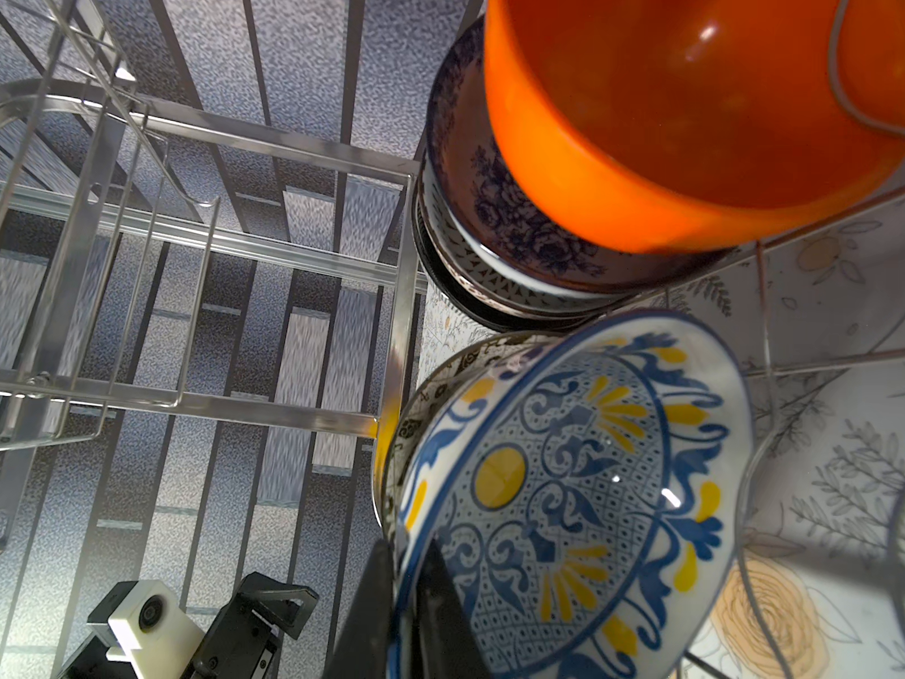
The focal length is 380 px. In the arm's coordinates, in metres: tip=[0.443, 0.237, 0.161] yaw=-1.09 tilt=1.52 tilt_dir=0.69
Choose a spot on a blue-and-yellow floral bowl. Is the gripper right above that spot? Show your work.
Blue-and-yellow floral bowl: at (573, 475)
Spot straight below the gripper: (861, 619)
Offset right in the image ~ -0.010 m
Offset up in the image ~ 0.041 m
Image right, in the arm's axes = (cos(yaw), sin(yaw)) = (cos(-1.09), sin(-1.09)) = (0.462, -0.887)
Image up, in the arm's axes = (-sin(yaw), cos(yaw)) = (0.887, 0.462)
Move = offset right * image right + offset up * image up = -0.010 * (0.462, -0.887) + 0.041 * (0.887, 0.462) = (0.032, 0.028) m
Target = tip + move = (0.443, 0.237) + (0.032, 0.028) = (0.475, 0.265) m
Distance to move = sqrt(0.032**2 + 0.028**2) = 0.043 m
Lined up (within 0.02 m)? 0.043 >= 0.02, so no
